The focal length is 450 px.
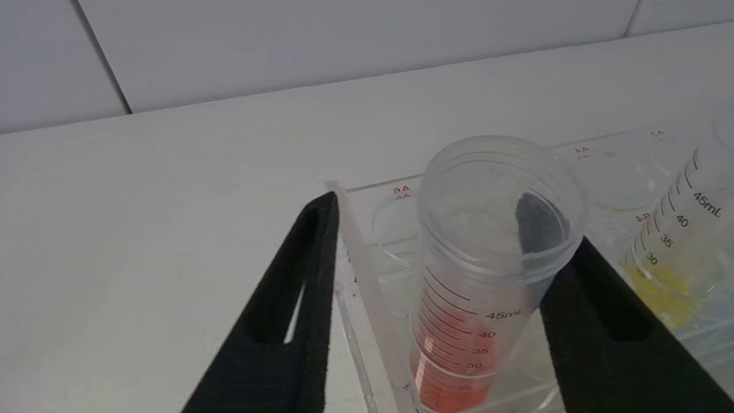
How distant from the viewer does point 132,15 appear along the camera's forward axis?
27.0 centimetres

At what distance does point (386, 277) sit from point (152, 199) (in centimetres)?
14.1

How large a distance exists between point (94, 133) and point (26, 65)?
0.049 m

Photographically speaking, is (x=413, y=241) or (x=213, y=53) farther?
(x=213, y=53)

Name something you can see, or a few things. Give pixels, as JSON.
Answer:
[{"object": "red-liquid tube", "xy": [473, 287]}]

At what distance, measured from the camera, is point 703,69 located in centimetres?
34.8

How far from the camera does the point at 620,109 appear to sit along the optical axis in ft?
1.026

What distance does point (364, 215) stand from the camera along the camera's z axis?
0.815ft

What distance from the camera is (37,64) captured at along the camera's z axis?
0.898 feet

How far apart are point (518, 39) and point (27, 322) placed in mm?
364

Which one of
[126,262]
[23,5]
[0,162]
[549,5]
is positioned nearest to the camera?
[126,262]

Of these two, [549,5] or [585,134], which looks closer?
[585,134]

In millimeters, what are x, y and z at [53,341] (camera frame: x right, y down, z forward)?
(-138, 60, 202)

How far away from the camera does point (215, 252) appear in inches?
9.20

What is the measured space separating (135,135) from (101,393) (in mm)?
168

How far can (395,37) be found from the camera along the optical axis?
1.068 feet

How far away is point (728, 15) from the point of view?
40.2 centimetres

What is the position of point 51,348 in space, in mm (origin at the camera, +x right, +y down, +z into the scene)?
(-137, 62, 200)
